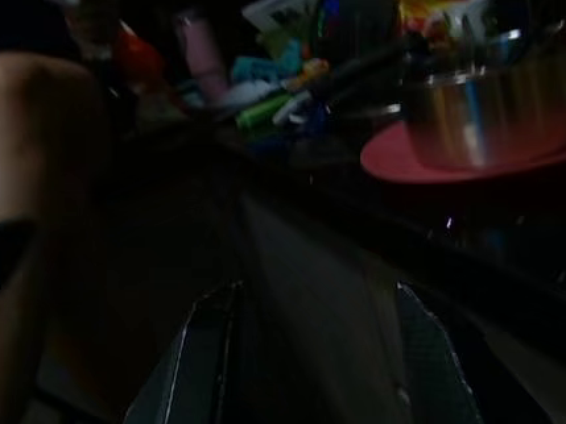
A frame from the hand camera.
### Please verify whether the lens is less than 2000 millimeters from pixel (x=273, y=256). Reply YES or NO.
YES

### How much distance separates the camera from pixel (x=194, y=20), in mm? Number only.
1164

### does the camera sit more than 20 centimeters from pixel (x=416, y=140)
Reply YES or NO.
YES

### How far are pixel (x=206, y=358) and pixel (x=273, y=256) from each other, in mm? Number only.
778

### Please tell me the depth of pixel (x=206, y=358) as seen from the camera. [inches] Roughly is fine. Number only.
3

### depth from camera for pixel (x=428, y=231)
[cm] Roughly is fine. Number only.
32

